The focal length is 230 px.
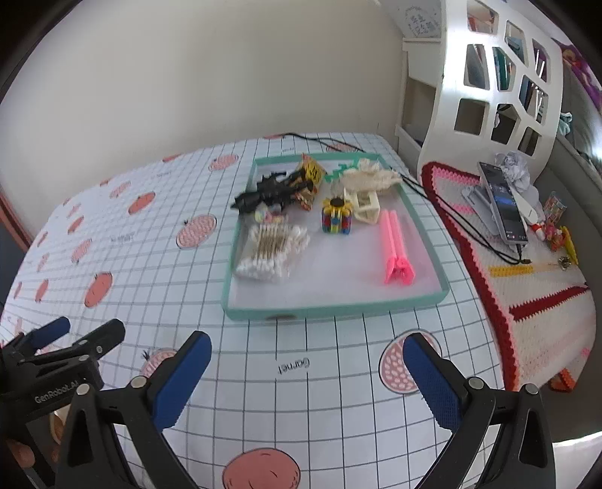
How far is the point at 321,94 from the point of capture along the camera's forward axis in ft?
1.640

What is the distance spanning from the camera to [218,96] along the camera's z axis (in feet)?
1.627

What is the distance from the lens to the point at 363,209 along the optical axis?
0.954 feet

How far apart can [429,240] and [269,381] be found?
0.784 ft

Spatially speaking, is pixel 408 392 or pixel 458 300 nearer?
pixel 408 392

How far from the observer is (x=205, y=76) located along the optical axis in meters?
0.439

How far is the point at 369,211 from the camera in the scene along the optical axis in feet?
0.960

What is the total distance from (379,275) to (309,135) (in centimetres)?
42.7

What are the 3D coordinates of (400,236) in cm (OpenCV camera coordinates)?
(12.0, -2.8, 26.4)

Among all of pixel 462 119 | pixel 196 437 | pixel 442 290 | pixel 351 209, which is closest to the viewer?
pixel 196 437

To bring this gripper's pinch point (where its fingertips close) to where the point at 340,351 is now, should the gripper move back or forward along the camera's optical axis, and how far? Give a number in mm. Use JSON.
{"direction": "forward", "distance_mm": 79}

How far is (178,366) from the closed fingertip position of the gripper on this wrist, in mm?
74

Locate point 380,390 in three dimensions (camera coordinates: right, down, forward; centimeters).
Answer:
(7.2, 12.2, 18.0)

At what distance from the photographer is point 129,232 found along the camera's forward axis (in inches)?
13.07

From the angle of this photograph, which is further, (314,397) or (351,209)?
(351,209)

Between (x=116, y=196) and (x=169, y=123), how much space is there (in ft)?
0.868

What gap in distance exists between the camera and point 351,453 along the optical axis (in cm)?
14.5

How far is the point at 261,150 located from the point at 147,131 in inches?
15.45

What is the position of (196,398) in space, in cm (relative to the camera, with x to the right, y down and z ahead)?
(-10.3, 13.6, 17.9)

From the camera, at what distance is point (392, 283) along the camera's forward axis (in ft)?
0.819

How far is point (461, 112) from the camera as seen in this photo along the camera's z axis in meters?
0.401

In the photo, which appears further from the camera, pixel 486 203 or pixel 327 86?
pixel 327 86

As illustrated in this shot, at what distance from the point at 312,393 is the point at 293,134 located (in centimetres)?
56.4

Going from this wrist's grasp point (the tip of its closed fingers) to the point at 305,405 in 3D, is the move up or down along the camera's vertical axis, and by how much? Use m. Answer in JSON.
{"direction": "down", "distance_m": 0.095}

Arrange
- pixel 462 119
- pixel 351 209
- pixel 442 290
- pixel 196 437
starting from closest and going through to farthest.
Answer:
1. pixel 196 437
2. pixel 442 290
3. pixel 351 209
4. pixel 462 119

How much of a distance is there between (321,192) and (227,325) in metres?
0.246

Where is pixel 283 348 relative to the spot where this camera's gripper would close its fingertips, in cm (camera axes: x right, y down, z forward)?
(-1.9, 5.1, 8.5)
